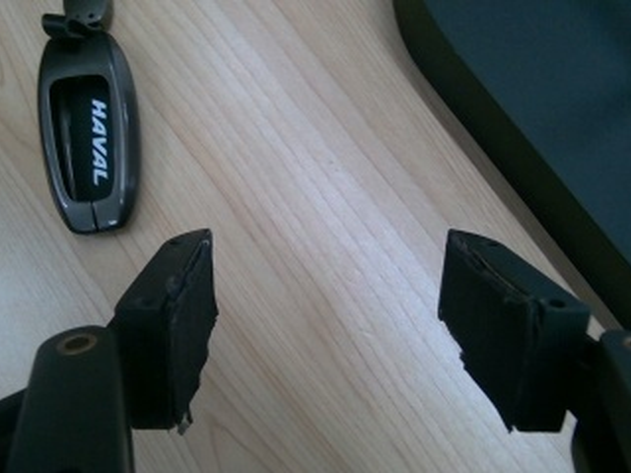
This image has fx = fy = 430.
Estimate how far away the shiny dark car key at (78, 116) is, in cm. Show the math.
Real size ≈ 3.9 cm
Edges: (39, 119), (134, 112)
Size in the image = √((134 − 39)² + (119 − 112)²) = 95 px
Distance from the camera = focal length × real size / size in the image = 430 × 3.9 / 95 = 17.7 cm
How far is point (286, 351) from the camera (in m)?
0.18
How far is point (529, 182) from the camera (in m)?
0.18
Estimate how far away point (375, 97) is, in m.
0.20
